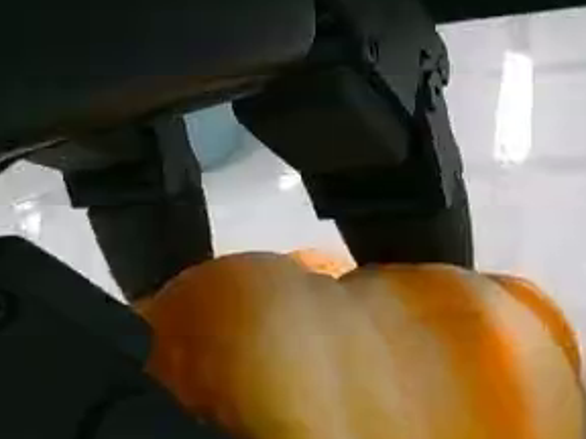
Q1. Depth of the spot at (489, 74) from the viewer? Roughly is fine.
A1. Roughly 34 cm from the viewpoint.

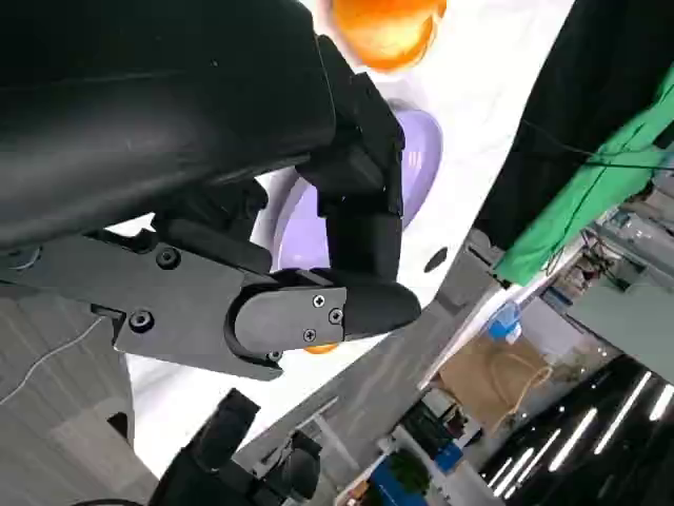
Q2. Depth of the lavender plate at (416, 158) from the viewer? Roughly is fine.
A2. Roughly 40 cm from the viewpoint.

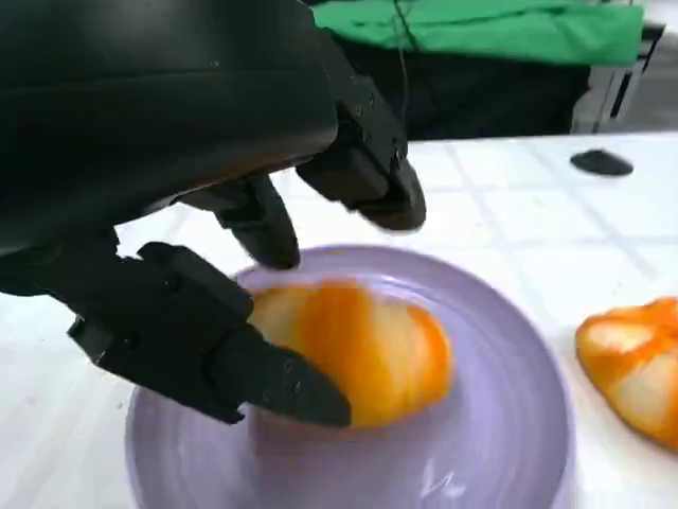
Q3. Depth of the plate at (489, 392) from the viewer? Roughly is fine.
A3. Roughly 20 cm from the viewpoint.

